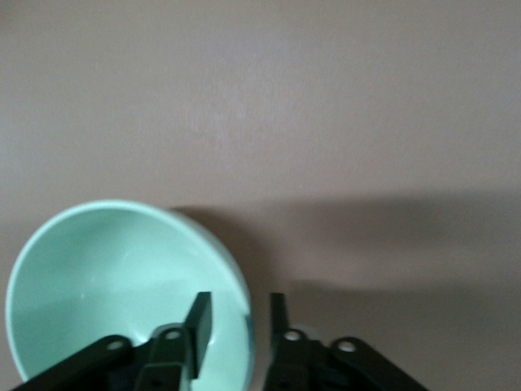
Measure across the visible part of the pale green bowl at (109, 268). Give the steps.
Physical size: about 13.3 cm
Opposite edges: (8, 286), (248, 301)
Apparent size = sqrt((248 - 8)^2 + (301 - 286)^2) = 240 px
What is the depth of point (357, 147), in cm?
17.8
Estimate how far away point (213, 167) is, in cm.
19.5
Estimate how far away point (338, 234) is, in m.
0.185
